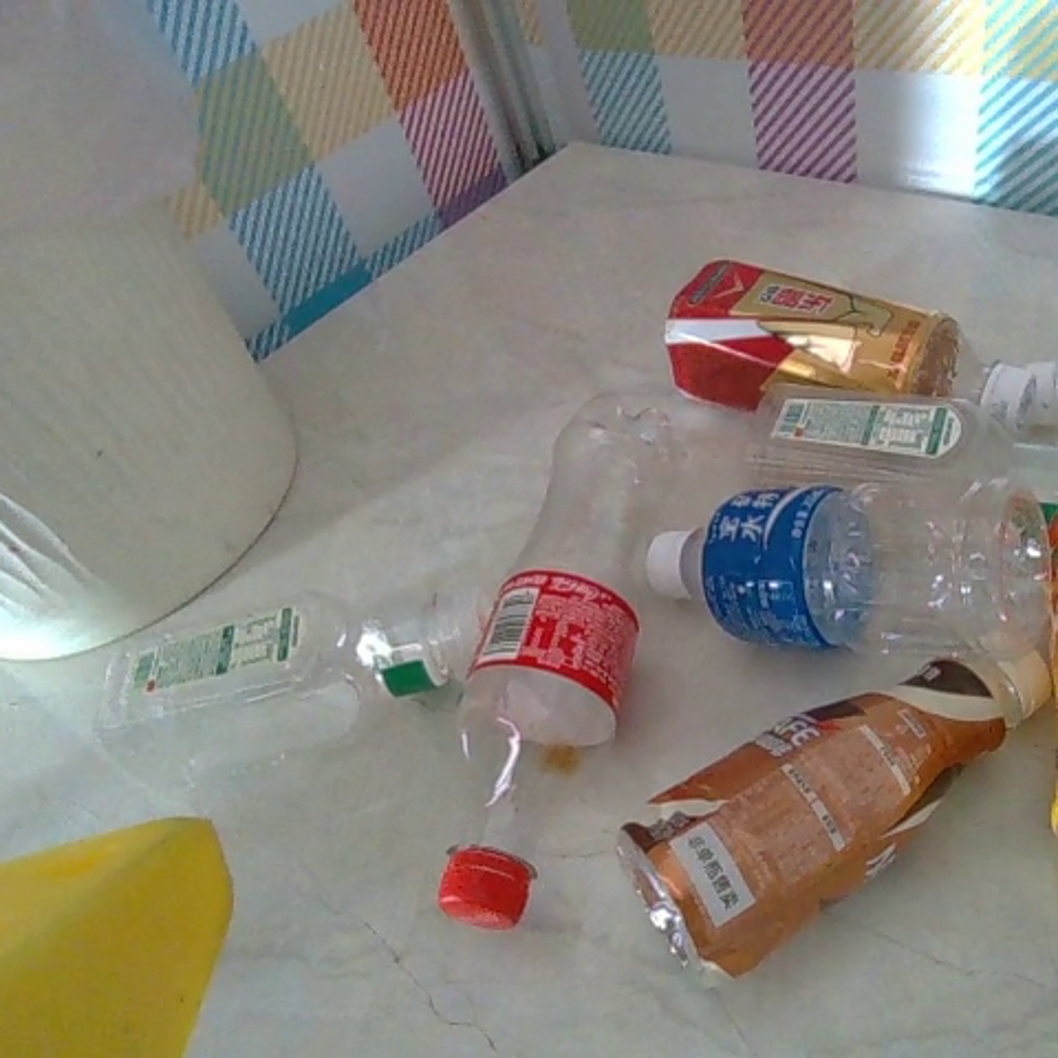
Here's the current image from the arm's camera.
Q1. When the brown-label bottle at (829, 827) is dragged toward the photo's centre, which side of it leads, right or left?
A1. left

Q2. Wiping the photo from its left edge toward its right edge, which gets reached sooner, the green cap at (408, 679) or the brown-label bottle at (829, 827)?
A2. the green cap

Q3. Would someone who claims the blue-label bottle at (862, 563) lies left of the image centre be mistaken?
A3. yes

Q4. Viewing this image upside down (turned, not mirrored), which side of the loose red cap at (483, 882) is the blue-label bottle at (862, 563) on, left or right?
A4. left

